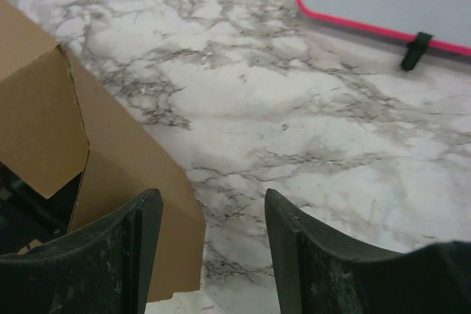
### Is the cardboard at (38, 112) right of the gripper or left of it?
It's left for the cardboard at (38, 112).

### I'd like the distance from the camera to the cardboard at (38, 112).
The cardboard at (38, 112) sits about 143 millimeters away.

